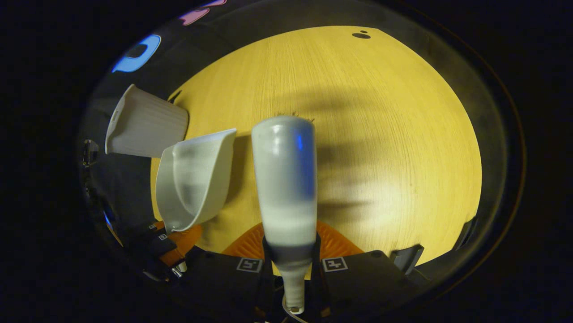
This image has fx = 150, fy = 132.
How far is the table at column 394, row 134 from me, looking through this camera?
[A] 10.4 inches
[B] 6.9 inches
[B] 6.9 inches
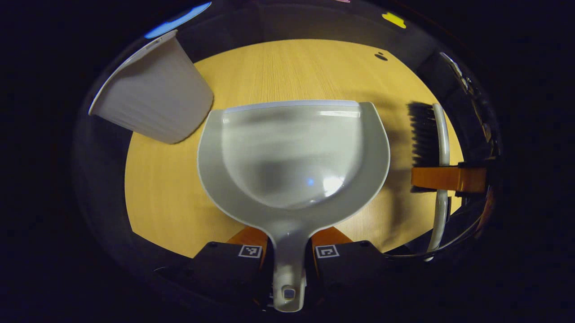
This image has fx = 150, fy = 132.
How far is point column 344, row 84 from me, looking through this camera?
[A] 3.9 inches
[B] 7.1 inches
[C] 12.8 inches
[B] 7.1 inches
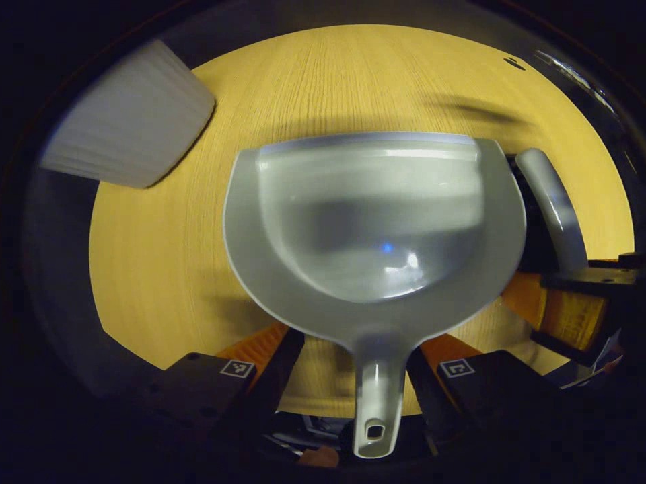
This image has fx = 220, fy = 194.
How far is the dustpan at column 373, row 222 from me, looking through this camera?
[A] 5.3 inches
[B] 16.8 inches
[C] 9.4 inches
[A] 5.3 inches
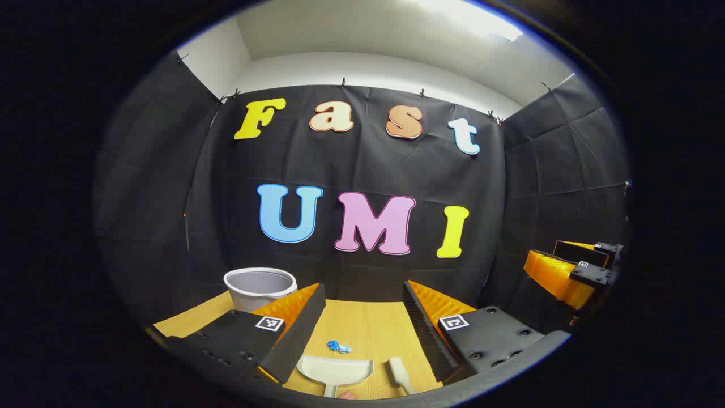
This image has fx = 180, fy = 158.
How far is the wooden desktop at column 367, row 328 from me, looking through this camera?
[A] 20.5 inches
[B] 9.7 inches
[A] 20.5 inches
